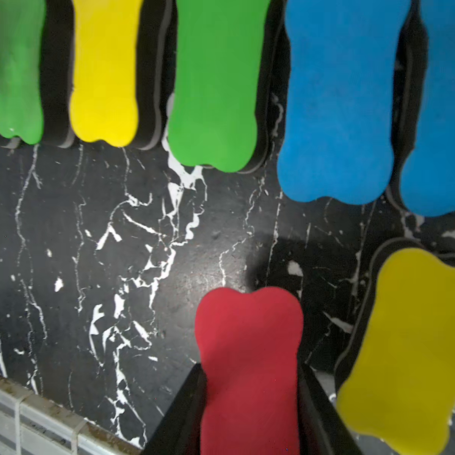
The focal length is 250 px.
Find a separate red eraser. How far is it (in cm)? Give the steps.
Location: (249, 327)
Opposite edges: (204, 371), (297, 371)
Apparent span = 297 - 204 = 93 px
Actual span ~ 3.0 cm
Distance from the camera = focal length * actual span / apparent span = 250 * 3.0 / 93 = 8.1 cm
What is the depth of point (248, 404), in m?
0.08
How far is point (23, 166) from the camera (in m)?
0.16
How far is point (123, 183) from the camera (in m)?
0.14
